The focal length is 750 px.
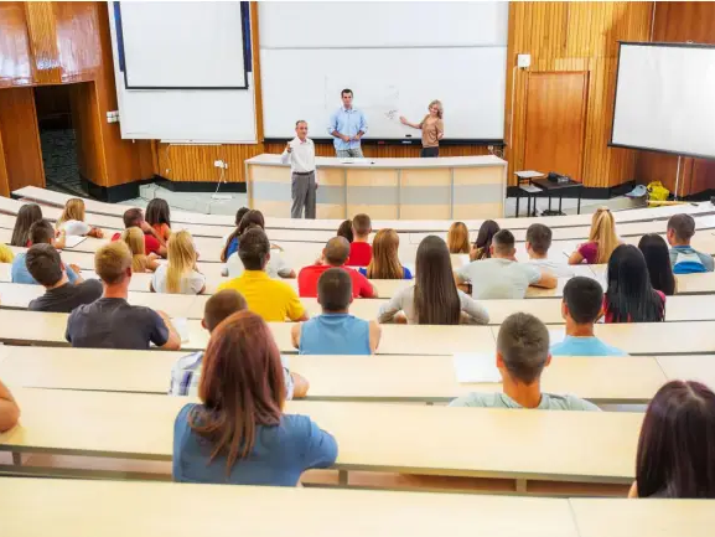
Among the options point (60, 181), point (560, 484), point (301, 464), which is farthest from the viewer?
point (60, 181)

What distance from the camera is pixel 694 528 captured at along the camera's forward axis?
5.69 ft

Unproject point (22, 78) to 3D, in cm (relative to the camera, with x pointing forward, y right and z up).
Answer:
(953, -430, 244)

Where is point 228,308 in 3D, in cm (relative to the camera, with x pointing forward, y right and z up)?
(277, -48, -15)

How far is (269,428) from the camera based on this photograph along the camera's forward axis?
2.03 m

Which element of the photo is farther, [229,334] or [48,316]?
[48,316]

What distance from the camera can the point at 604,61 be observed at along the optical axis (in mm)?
10171

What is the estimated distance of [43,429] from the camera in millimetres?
2389

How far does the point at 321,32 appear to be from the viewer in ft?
33.6

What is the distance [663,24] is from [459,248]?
634 cm

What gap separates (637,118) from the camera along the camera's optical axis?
977 centimetres

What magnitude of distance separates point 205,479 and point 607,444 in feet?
3.94

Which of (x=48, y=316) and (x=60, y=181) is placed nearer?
(x=48, y=316)

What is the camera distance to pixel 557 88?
10.3m

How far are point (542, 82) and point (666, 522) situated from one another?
30.4 feet

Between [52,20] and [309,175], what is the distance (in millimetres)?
4133

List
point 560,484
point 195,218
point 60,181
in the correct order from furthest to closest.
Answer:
point 60,181
point 195,218
point 560,484

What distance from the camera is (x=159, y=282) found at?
4758 mm

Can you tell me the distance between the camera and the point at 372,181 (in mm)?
9020

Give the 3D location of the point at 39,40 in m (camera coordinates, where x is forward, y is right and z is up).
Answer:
(9.62, -4.13, 2.96)

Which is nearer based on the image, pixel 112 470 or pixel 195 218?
pixel 112 470

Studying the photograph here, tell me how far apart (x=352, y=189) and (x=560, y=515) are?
7525 mm

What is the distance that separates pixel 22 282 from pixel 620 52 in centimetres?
794
